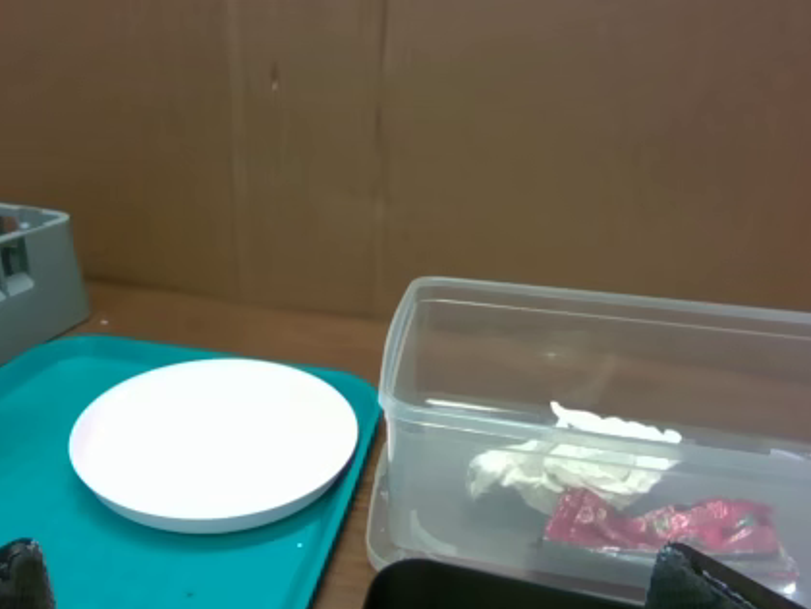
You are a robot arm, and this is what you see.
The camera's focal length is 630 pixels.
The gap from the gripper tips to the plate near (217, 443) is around 13.6 inches.
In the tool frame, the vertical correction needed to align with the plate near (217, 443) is 6.6 inches down.
